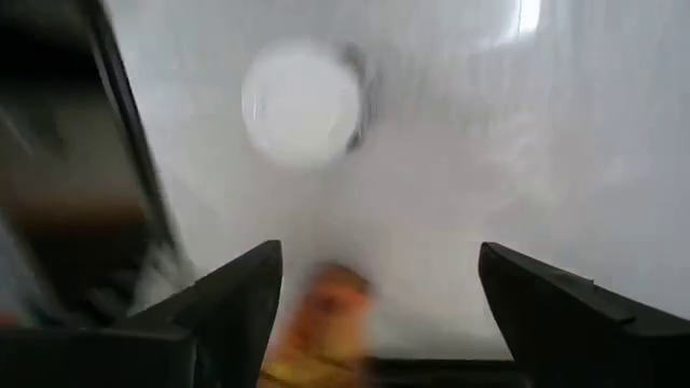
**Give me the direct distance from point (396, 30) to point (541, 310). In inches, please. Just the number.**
7.3

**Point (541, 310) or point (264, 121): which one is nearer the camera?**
point (541, 310)

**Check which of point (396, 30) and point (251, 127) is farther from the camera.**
point (251, 127)

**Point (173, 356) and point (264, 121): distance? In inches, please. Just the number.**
8.4

